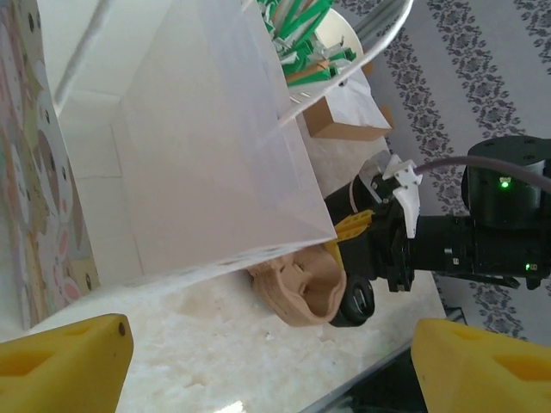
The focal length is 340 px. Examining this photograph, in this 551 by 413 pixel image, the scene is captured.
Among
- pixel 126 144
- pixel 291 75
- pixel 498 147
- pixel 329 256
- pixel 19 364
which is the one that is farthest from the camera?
pixel 329 256

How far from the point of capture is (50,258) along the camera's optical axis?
6.03 inches

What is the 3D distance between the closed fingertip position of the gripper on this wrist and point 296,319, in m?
0.313

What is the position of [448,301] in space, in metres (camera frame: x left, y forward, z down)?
(-0.412, 0.775, 0.213)

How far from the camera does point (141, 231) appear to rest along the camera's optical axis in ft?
1.205

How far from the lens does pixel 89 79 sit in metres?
0.319

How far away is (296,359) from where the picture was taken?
0.452 meters

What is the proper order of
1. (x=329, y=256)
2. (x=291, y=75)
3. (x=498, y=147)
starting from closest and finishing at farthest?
(x=498, y=147) → (x=291, y=75) → (x=329, y=256)

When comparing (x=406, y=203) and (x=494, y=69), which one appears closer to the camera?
(x=406, y=203)

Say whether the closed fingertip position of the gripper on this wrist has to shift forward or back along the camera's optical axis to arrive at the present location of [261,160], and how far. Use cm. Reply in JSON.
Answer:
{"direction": "forward", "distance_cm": 11.0}

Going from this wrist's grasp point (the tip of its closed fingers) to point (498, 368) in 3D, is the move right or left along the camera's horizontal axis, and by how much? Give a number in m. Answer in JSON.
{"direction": "right", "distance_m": 0.043}

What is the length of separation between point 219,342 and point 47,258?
277 millimetres

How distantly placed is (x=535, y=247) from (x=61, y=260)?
13.25 inches

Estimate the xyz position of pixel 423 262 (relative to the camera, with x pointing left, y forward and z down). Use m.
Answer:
(-0.150, 0.330, 0.052)

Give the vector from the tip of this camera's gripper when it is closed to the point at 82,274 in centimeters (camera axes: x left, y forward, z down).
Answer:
(6.4, 1.9, -1.3)

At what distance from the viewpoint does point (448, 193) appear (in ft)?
2.500

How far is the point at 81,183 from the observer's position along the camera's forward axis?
0.359 metres

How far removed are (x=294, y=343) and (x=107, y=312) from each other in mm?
245

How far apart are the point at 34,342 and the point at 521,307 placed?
32.70 inches

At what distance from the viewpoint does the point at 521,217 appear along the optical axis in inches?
10.45

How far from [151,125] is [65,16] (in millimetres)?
102

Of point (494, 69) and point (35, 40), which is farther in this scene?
point (494, 69)

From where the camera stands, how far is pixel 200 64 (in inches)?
9.39

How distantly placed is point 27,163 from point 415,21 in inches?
34.92

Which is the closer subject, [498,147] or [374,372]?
[498,147]

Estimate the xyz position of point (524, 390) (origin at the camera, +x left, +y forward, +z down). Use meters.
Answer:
(-0.044, 0.058, 0.031)

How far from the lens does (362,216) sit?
1.249 feet
